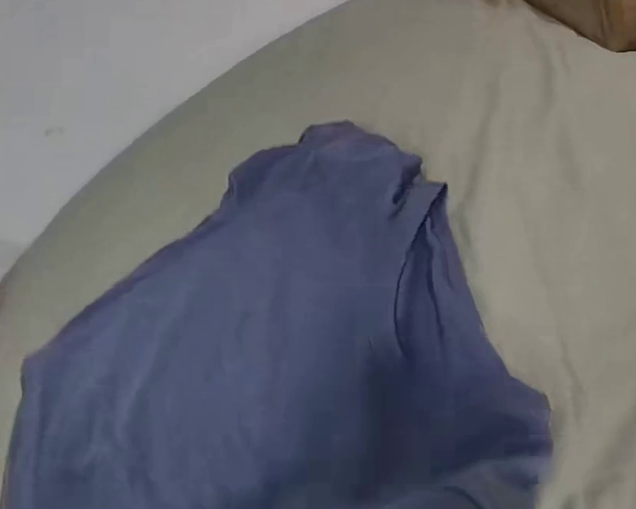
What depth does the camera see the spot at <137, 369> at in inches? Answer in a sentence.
The estimated depth of the spot at <137, 369> from the camera is 16.9 in.
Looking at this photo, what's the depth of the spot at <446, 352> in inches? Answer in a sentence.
The spot at <446, 352> sits 10.4 in from the camera.
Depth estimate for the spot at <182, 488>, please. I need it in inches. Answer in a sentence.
From the lens, the spot at <182, 488> is about 12.0 in away.
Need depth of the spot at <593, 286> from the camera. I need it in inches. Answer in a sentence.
The camera is separated from the spot at <593, 286> by 9.6 in.
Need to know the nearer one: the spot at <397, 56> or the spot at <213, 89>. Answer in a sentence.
Between the spot at <397, 56> and the spot at <213, 89>, the one that comes first in depth is the spot at <397, 56>.
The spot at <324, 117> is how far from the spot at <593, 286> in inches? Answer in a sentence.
Taking depth into account, the spot at <593, 286> and the spot at <324, 117> are 15.2 in apart.
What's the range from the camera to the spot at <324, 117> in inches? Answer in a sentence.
The distance from the camera to the spot at <324, 117> is 21.4 in.
